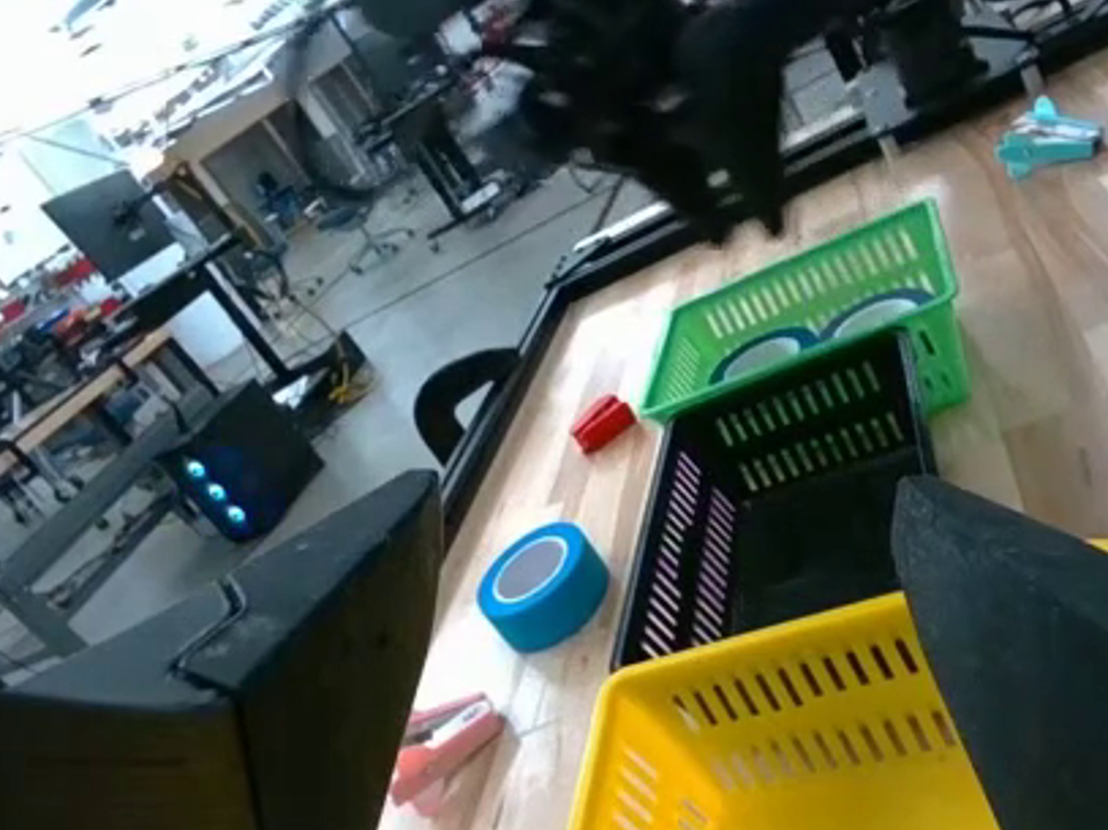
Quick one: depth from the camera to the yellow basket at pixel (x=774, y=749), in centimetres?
The yellow basket at pixel (x=774, y=749) sits about 27.1 centimetres away.
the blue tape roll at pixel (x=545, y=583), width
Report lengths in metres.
My estimate is 0.058 metres.
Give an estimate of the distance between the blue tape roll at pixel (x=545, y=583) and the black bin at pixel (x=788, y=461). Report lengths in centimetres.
My estimate is 12.5 centimetres.
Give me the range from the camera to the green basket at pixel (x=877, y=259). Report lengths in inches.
Approximately 18.1 inches.
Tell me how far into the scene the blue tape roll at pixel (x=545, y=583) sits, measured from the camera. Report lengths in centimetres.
Close to 40.8 centimetres.
